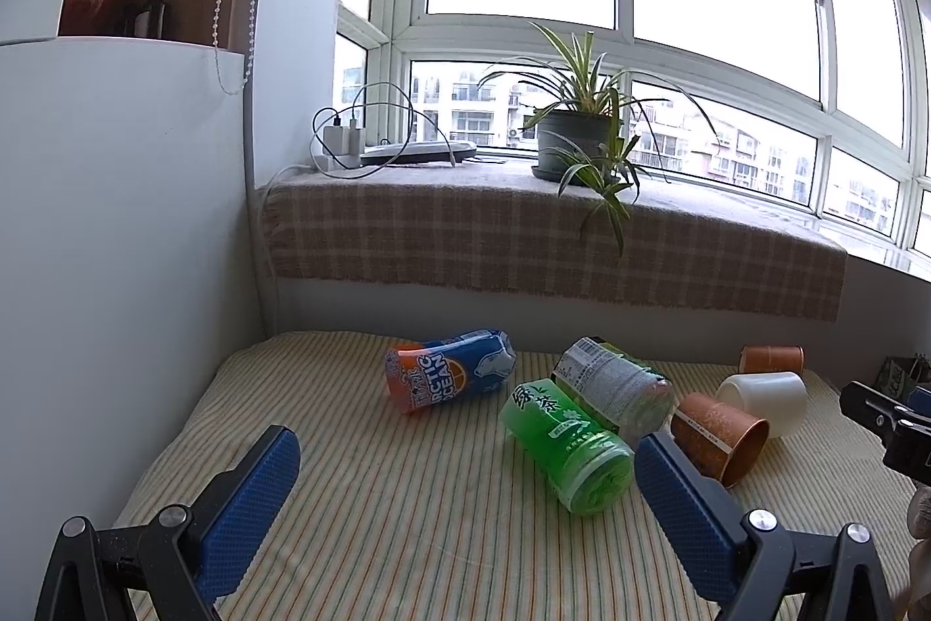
the orange-blue bottle at column 446, row 369 span across = 58 mm
measured depth of the green bottle at column 568, row 451 = 280 mm
the orange-blue bottle at column 446, row 369 length estimate = 134 mm
